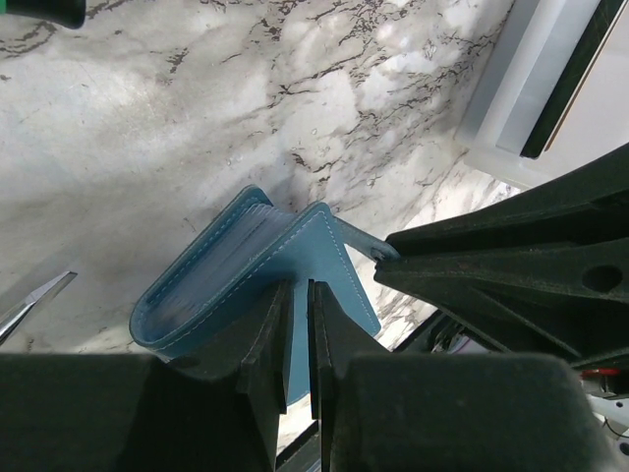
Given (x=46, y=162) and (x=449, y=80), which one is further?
(x=449, y=80)

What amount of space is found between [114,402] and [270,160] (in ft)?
0.410

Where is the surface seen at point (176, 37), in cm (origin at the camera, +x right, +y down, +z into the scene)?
(-3.8, -5.5, 10.3)

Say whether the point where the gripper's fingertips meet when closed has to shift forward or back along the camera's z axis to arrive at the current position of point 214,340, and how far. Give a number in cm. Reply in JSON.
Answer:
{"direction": "back", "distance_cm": 6.2}

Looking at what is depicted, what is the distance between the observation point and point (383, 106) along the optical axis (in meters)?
0.182

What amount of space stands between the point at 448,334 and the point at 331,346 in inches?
17.33

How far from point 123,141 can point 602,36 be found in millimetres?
227

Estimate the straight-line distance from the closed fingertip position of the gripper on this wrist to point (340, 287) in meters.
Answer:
0.026

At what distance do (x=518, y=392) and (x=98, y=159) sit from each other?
0.361 ft

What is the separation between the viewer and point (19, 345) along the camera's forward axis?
112 millimetres

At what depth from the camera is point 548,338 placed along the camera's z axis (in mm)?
148

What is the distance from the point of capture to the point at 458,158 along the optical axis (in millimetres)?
273

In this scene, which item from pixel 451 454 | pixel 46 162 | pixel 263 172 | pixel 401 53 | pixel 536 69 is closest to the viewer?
pixel 451 454

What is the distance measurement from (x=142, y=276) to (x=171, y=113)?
5.6cm

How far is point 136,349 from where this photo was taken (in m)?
0.144

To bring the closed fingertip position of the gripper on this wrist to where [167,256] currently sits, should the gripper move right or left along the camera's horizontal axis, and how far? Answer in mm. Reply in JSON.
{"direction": "left", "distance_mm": 46}

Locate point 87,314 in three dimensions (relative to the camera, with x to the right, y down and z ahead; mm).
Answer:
(-74, 24, 123)

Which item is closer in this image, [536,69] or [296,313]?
[296,313]

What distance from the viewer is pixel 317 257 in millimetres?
151

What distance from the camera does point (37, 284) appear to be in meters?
0.107

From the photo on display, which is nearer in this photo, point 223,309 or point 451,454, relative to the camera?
point 451,454

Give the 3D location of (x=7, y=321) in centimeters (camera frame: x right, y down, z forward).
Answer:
(-8.5, 2.2, 10.5)

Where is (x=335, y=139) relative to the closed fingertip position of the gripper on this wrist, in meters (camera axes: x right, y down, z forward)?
(0.015, -0.063, 0.020)

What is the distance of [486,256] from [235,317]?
91 mm

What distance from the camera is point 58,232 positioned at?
0.344 feet

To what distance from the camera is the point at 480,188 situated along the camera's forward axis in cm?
33.5

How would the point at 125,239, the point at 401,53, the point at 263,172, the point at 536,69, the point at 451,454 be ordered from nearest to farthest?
1. the point at 451,454
2. the point at 125,239
3. the point at 263,172
4. the point at 401,53
5. the point at 536,69
